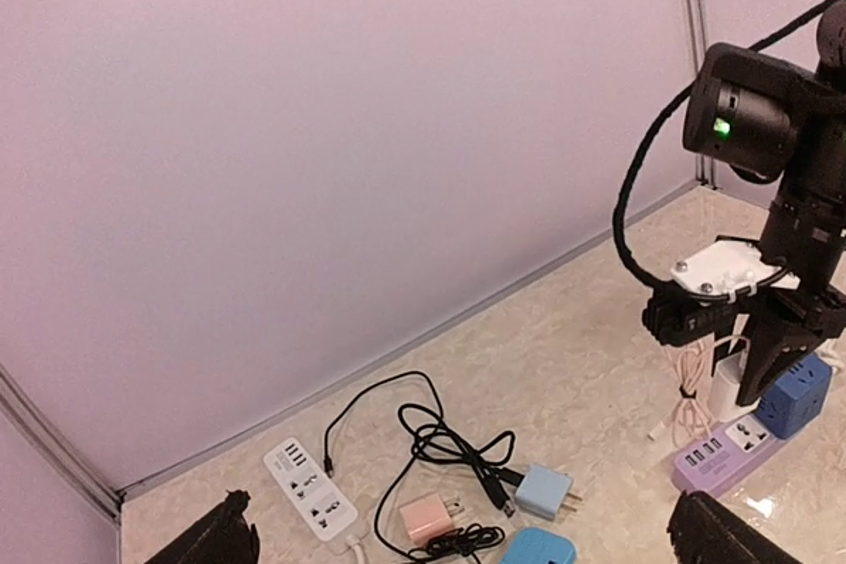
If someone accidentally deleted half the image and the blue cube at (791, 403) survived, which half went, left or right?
Left
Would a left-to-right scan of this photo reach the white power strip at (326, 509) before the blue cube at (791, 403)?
Yes
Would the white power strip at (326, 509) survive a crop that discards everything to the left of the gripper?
No
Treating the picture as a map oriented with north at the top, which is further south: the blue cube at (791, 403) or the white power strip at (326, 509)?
The white power strip
